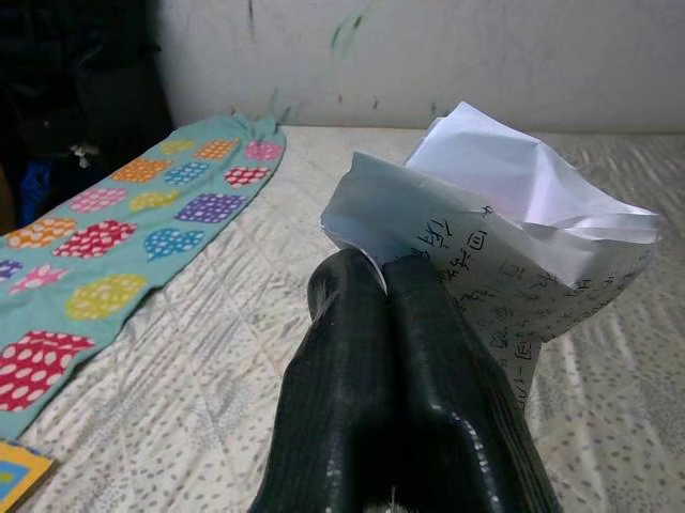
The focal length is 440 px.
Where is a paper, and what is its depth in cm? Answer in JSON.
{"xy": [531, 248], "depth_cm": 9.6}
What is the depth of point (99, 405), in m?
0.549
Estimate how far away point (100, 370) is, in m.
0.599
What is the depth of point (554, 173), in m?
0.111
